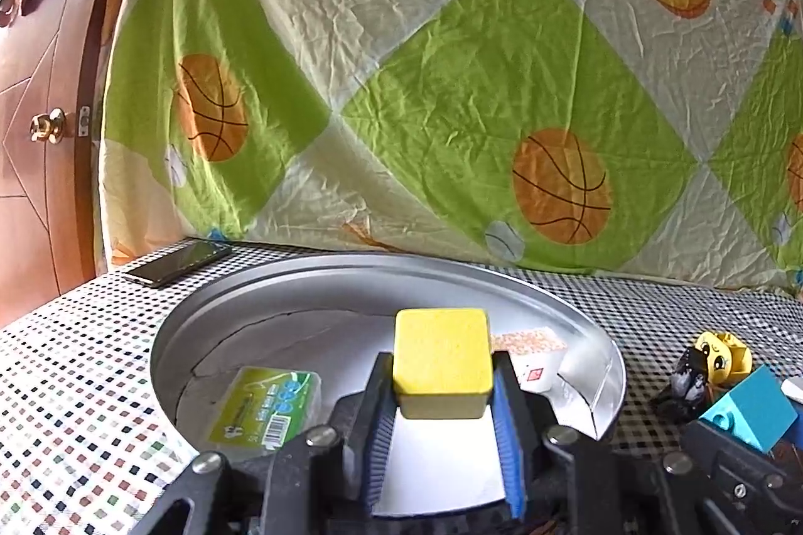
the yellow block at (441, 345) breadth:
0.028 metres.
the yellow block at (441, 345) or the phone in front:
The yellow block.
